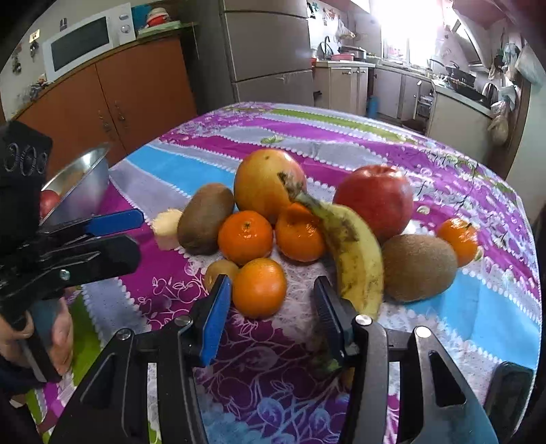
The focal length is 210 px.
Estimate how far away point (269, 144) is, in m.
0.323
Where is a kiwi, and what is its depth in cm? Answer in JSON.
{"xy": [419, 264], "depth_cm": 11.4}
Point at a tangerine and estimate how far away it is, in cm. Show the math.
Location: (245, 236)
Edge pixels: (219, 246), (271, 226)
Size in pixels = sqrt((271 - 219)**2 + (246 - 226)**2) = 56 px
True size ~ 4.2 cm
Distance = focal length * true size / size in pixels = 210 * 4.2 / 56 = 15.8 cm
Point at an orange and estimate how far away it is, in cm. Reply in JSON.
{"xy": [258, 290], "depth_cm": 12.2}
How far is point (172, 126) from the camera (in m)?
0.880
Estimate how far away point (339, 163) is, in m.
0.267
